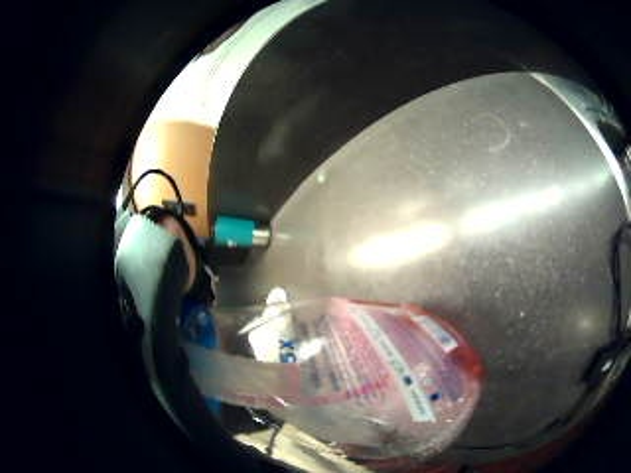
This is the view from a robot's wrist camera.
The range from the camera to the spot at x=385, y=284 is 0.182 metres.
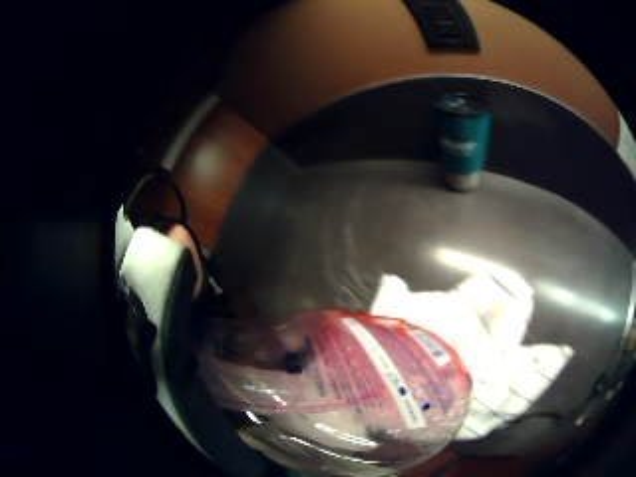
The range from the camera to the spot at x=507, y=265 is 0.221 metres.
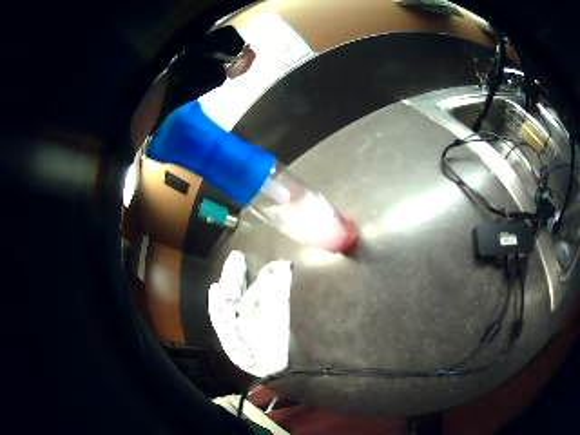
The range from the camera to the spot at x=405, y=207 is 0.216 metres.
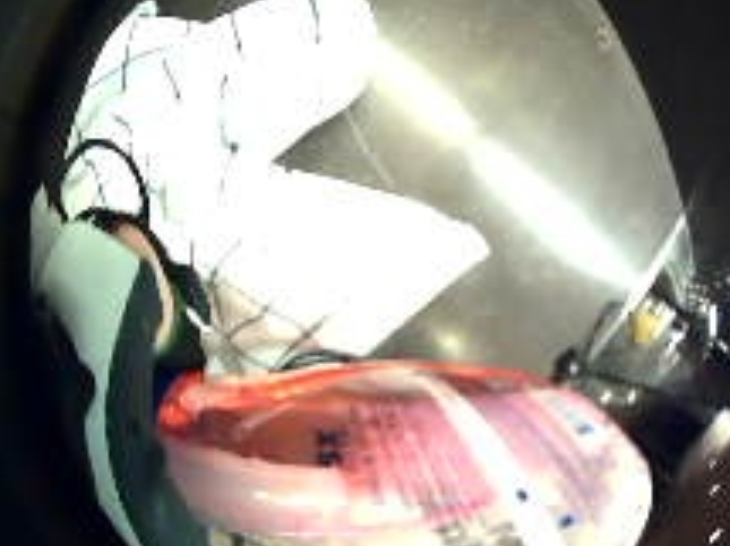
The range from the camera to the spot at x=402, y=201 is 0.223 metres.
